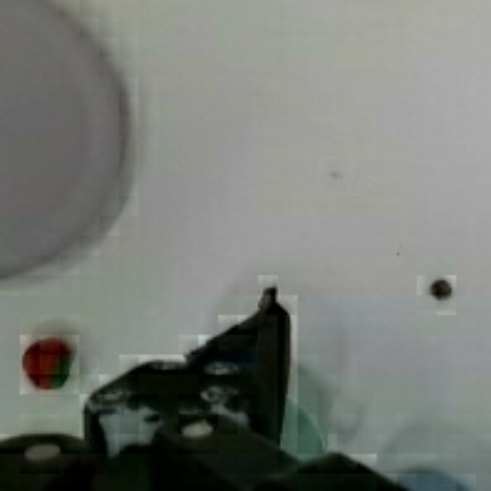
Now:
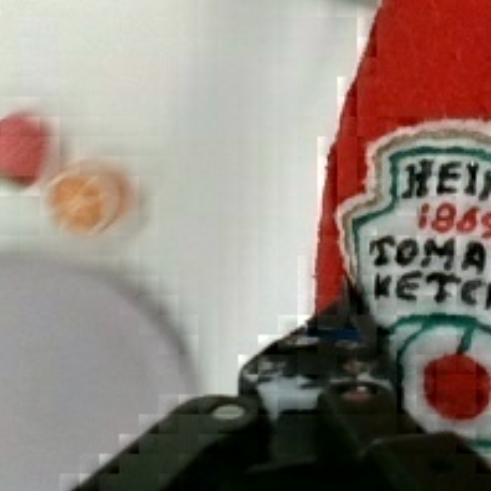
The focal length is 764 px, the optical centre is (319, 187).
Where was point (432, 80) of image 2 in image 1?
out of view
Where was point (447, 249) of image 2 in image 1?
out of view
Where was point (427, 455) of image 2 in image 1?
on the gripper
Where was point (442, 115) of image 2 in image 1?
out of view
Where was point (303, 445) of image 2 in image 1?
on the gripper
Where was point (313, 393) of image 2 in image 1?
on the gripper
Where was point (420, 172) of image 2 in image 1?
out of view
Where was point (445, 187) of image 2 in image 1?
out of view
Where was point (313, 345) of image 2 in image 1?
on the gripper
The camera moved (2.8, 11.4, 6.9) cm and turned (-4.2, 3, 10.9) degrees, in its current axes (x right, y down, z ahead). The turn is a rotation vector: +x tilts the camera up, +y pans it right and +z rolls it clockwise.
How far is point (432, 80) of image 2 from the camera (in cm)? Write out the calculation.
In image 1: out of view, so can't triangulate
Depth ≈ 16.0 cm
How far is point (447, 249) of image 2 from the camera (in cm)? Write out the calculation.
In image 1: out of view, so can't triangulate
Depth ≈ 15.0 cm
